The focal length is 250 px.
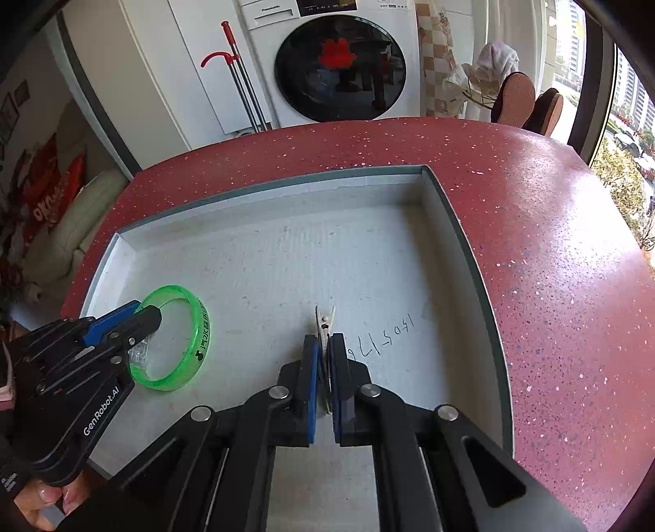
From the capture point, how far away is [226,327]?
148 mm

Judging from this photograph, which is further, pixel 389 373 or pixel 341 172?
pixel 341 172

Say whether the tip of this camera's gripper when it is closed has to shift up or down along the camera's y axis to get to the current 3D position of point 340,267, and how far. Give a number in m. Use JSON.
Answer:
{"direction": "up", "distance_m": 0.044}

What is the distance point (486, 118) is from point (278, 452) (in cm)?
111.2

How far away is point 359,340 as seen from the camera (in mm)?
130

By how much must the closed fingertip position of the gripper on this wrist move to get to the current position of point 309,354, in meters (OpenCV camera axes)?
(-0.006, -0.004, -0.024)

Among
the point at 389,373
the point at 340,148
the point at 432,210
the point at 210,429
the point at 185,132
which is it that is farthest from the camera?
the point at 185,132

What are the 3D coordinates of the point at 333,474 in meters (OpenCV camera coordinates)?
(0.006, 0.095, 0.096)

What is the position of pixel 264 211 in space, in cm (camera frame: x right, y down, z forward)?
(-4.2, -5.1, 18.2)

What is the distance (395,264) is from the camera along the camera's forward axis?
150 mm

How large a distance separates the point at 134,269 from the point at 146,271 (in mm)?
23

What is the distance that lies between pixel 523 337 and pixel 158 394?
0.236m

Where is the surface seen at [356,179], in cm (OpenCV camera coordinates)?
(2.5, -6.8, 16.0)

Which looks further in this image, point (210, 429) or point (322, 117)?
point (322, 117)

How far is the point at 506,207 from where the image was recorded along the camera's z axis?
0.162 m

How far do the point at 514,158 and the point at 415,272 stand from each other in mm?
209

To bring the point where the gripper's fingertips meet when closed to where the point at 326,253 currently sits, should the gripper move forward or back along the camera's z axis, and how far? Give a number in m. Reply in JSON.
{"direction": "forward", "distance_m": 0.034}

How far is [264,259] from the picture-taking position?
0.170 m

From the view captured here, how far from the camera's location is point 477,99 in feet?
1.614

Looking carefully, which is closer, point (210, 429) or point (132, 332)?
point (210, 429)

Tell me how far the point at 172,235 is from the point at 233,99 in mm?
960

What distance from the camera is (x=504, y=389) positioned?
7.5 cm

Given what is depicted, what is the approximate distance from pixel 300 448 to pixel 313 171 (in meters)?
0.220

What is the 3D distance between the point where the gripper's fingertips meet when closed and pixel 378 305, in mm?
39

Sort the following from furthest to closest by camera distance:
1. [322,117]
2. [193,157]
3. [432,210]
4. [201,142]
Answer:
[322,117]
[201,142]
[193,157]
[432,210]

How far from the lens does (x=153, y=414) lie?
4.87 inches

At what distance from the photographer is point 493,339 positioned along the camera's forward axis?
8.8 centimetres
